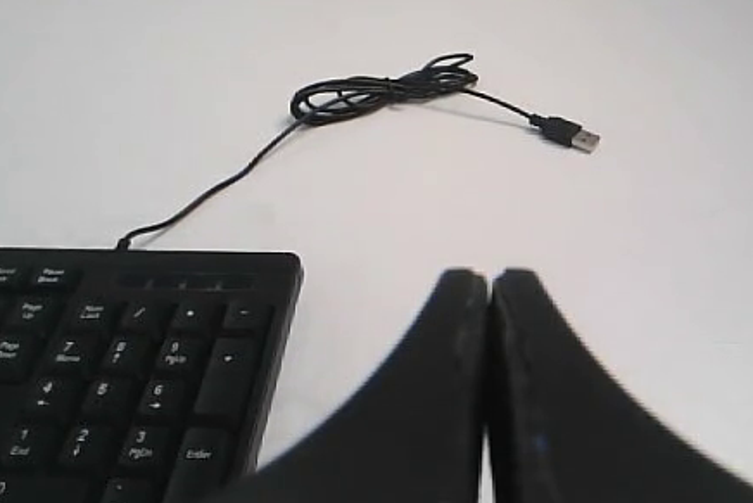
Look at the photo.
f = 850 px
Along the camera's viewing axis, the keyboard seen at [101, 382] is 30.4 cm out.
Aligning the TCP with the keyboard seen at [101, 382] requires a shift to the left.
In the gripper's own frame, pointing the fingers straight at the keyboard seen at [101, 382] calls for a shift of 13.3 cm left and 11.5 cm down.
